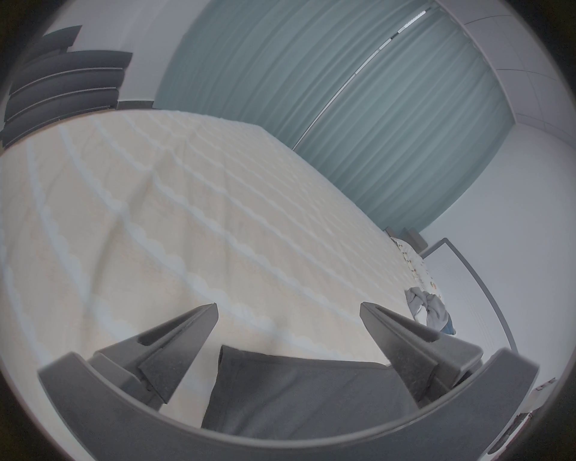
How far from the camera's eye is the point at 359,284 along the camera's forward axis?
1.114 feet

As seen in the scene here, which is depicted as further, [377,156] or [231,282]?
[377,156]

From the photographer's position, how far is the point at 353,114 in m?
1.058

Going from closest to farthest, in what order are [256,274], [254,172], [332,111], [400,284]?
[256,274] < [254,172] < [400,284] < [332,111]

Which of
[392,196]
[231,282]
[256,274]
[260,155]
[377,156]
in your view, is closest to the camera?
[231,282]

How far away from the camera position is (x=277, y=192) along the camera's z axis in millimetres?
386

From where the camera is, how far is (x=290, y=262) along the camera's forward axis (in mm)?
243

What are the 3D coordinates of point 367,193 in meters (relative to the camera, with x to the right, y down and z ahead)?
(0.799, -0.372, 1.424)

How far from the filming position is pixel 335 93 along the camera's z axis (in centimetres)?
99.0

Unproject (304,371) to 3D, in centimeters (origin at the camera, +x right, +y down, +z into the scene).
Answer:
(1.7, 14.5, 12.7)

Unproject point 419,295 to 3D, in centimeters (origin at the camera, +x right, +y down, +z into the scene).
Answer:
(55.6, 27.4, 50.3)

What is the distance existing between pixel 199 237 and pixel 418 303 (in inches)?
29.79

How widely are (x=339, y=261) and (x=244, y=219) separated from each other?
23.7 cm

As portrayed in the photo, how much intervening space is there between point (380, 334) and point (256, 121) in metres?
1.607

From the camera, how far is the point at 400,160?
1.179 m

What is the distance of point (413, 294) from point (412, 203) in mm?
1339

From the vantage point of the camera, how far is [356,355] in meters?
0.189

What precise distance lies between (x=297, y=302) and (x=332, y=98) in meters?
1.492

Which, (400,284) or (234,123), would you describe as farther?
(234,123)

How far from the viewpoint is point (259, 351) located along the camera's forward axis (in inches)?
5.00

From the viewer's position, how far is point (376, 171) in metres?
1.290

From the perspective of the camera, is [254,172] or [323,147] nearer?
[254,172]

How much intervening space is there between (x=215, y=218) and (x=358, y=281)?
336mm
